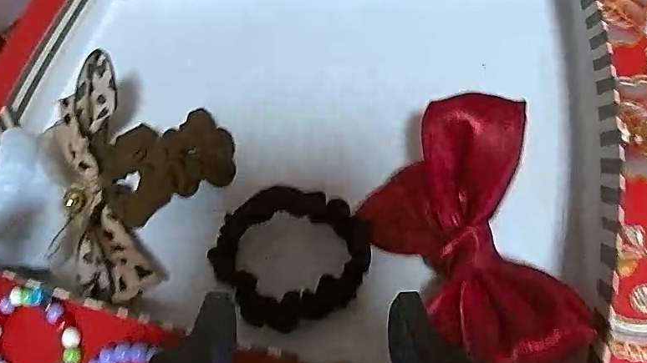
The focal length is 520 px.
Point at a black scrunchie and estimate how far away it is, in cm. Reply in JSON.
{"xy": [333, 291], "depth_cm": 19.5}
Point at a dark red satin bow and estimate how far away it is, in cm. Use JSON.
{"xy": [509, 314], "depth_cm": 15.8}
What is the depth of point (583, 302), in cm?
14.5
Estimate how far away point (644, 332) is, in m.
0.159
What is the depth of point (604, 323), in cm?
13.5
